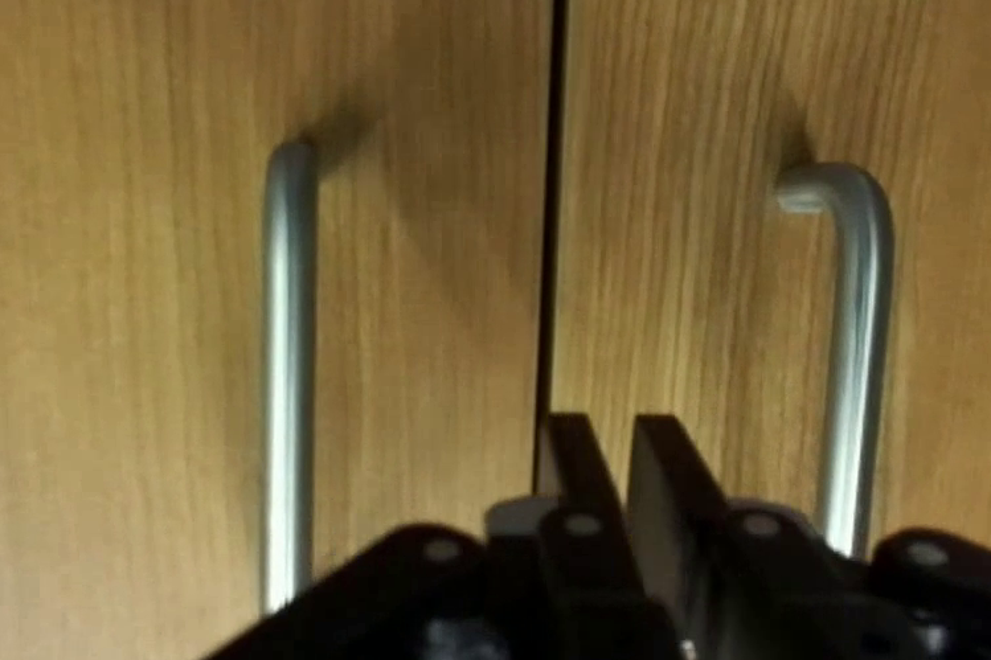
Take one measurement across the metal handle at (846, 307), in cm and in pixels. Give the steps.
Real size ~ 6.3 cm
Edge pixels: (828, 163), (871, 494)
Size in pixels = sqrt((871 - 828)**2 + (494 - 163)**2) = 334 px
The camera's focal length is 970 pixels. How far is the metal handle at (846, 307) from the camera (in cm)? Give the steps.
Distance from the camera = focal length * real size / size in pixels = 970 * 6.3 / 334 = 18.3 cm
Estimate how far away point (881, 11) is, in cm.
20.4
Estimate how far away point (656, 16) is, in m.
0.201
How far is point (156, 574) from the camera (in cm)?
20.7
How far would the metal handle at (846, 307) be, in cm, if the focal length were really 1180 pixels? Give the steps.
Distance from the camera = focal length * real size / size in pixels = 1180 * 6.3 / 334 = 22.3 cm
